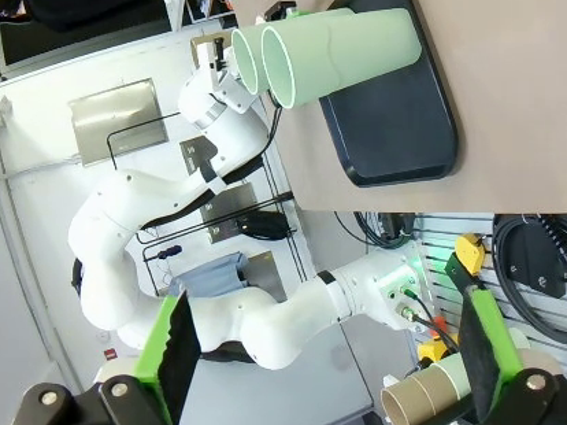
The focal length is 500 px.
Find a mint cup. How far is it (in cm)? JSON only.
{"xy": [319, 56], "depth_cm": 47.4}
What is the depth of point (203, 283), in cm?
386.2
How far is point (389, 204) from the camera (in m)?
0.731
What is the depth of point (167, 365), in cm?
10.8
